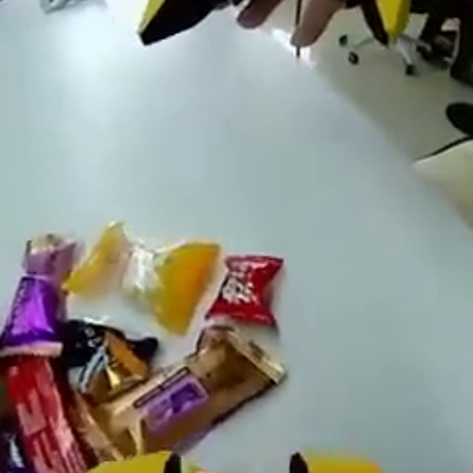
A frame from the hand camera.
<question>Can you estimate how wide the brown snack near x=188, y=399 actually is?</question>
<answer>From the image, the width of the brown snack near x=188, y=399 is estimated at 0.028 m.</answer>
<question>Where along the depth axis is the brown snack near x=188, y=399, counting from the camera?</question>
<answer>From the viewpoint of this photo, the brown snack near x=188, y=399 is 0.159 m away.</answer>
